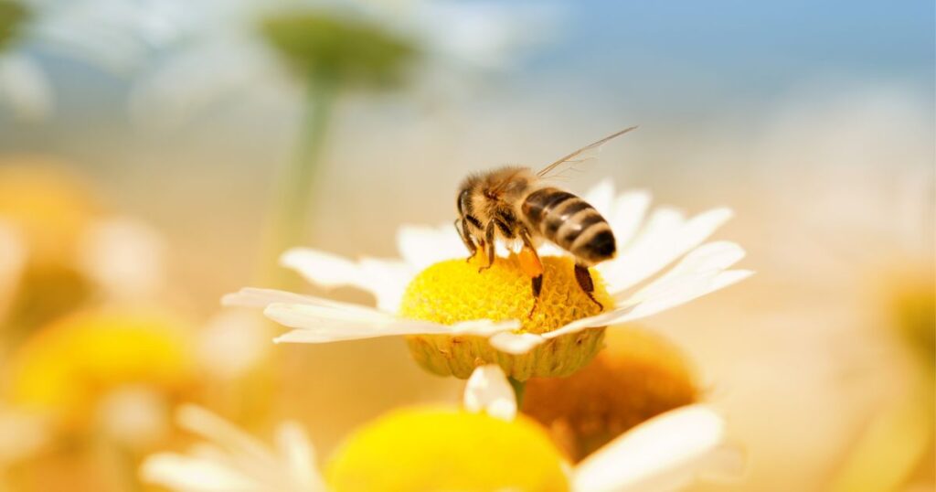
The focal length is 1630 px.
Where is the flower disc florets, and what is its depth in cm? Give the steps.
Pixel: (499, 305)
Opposite edges: (399, 311), (610, 307)
Apparent size = sqrt((610 - 399)**2 + (311 - 307)**2) = 211 px
True size ~ 1.5 cm
Distance from the camera = focal length * true size / apparent size = 1630 * 1.5 / 211 = 11.6 cm
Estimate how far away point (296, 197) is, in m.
0.183
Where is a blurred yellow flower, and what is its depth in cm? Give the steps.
Pixel: (99, 364)
Opposite edges: (8, 384), (188, 343)
Apparent size = sqrt((188 - 8)**2 + (384 - 343)**2) = 185 px
True size ~ 1.9 cm
Distance from the camera = focal length * true size / apparent size = 1630 * 1.9 / 185 = 16.7 cm
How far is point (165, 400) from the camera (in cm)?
16.8
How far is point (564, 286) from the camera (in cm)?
12.2
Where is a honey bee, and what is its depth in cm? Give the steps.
Pixel: (534, 219)
Opposite edges: (459, 197), (614, 240)
Apparent size = sqrt((614 - 459)**2 + (240 - 197)**2) = 161 px
True size ~ 1.4 cm
Distance from the camera = focal length * true size / apparent size = 1630 * 1.4 / 161 = 14.2 cm
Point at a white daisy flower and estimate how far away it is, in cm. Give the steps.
Pixel: (504, 291)
Opposite edges: (227, 302), (750, 272)
Apparent size = sqrt((750 - 227)**2 + (302 - 272)**2) = 524 px
True size ~ 3.9 cm
Distance from the camera = focal length * true size / apparent size = 1630 * 3.9 / 524 = 12.1 cm
